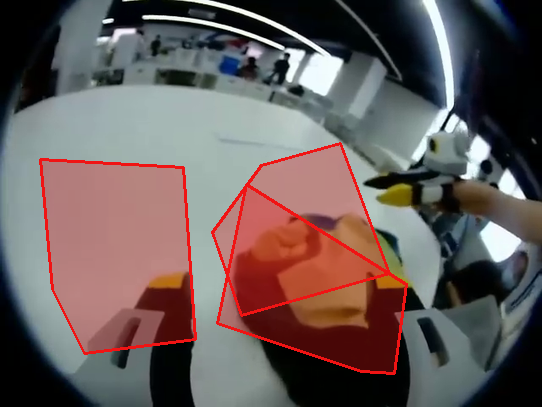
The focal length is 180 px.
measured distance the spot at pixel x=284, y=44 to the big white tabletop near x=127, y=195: 854 centimeters
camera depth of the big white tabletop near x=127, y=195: 18 centimeters
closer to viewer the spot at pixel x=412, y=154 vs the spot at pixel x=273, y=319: The spot at pixel x=273, y=319
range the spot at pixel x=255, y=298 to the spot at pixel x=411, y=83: 575 centimeters
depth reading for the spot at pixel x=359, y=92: 339 centimeters
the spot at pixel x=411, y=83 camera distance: 313 centimeters
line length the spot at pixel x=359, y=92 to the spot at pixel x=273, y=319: 458 centimeters
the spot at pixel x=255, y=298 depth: 14 centimeters
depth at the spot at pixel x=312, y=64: 551 centimeters
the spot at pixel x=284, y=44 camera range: 561 centimeters
